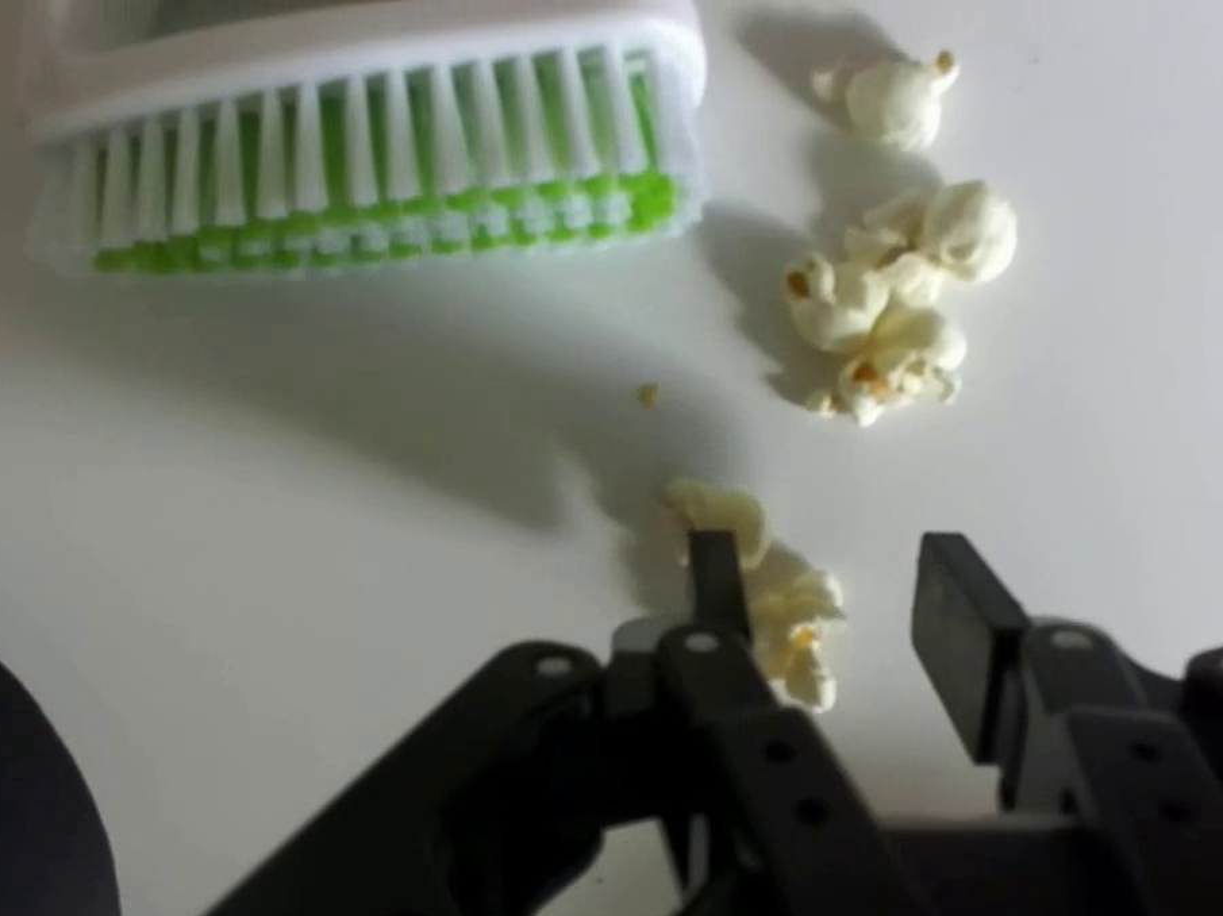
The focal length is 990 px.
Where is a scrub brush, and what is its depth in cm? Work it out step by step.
Location: (281, 137)
Opposite edges: (31, 137), (693, 137)
Size in the image = 693 - 31 = 662 px
Actual size ≈ 9.8 cm
Depth = focal length * actual size / size in the image = 990 * 9.8 / 662 = 14.7 cm
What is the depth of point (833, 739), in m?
0.193
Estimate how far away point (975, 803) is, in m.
0.196
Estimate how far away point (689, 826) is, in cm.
11.1
